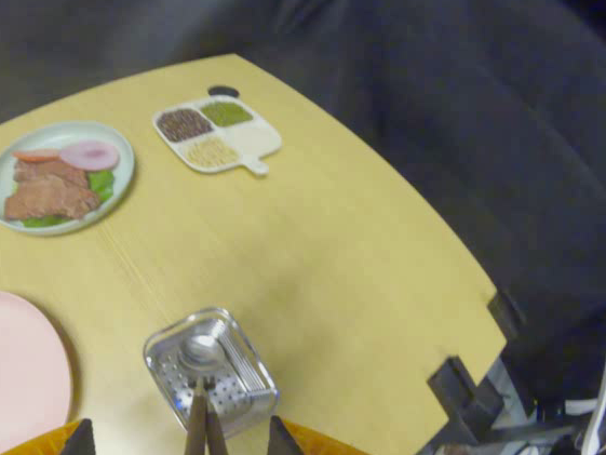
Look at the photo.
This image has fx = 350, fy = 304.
The spot at x=325, y=400 lies at roughly 0.339 meters from the camera.
From the lens, the spot at x=189, y=150 is about 0.472 meters away.
The depth of the spot at x=213, y=165 is 0.468 meters.
Along the camera's viewing axis, the spot at x=326, y=395 is 0.343 meters out.
In the real scene, the spot at x=477, y=251 and the spot at x=215, y=373 are separated by 0.749 meters, point to point.
Along the camera's viewing axis, the spot at x=477, y=251 is 0.819 meters out.
